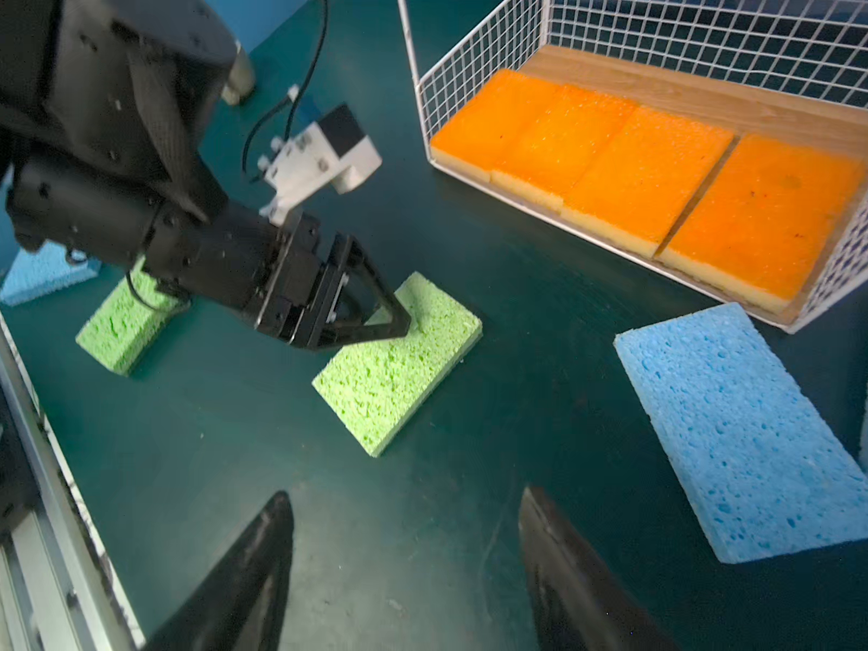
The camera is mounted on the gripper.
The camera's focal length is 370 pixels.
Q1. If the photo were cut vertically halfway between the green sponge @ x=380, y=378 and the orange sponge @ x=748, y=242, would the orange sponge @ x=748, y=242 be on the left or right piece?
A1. right

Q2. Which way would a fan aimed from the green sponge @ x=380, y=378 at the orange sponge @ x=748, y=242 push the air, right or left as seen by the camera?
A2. right

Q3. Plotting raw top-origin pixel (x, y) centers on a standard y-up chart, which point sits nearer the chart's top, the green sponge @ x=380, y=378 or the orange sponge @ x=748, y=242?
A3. the green sponge

